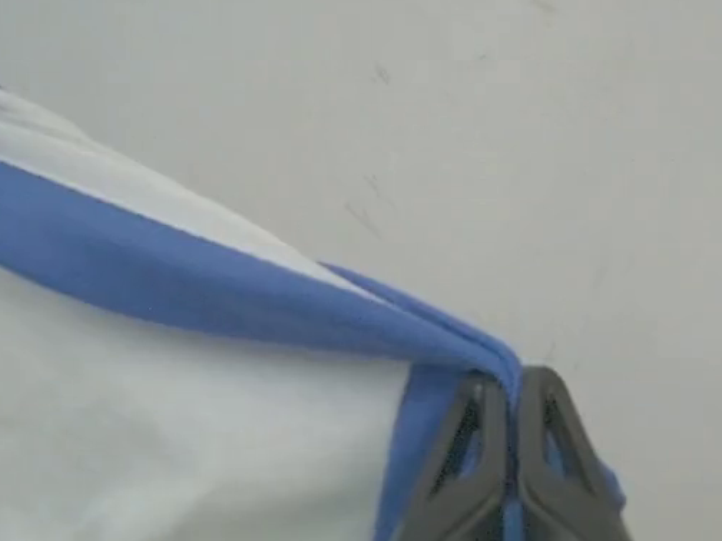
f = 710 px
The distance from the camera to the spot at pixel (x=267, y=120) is 49.4 centimetres.
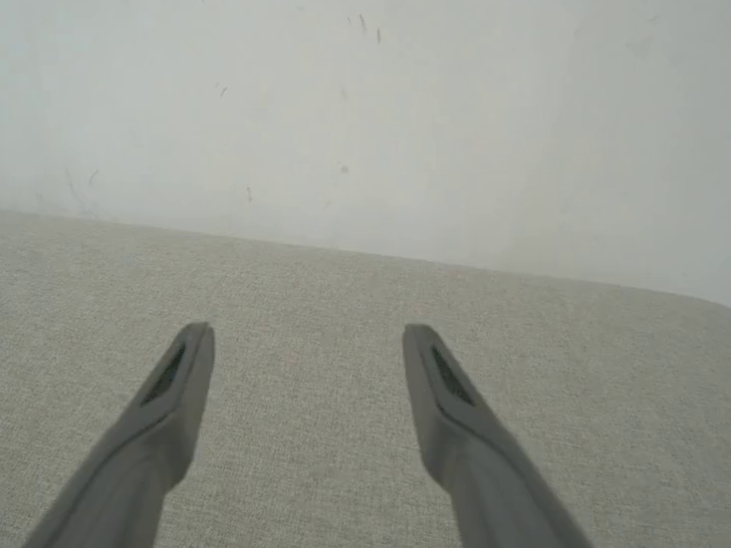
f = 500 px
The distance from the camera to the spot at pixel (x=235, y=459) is 26.6 centimetres.
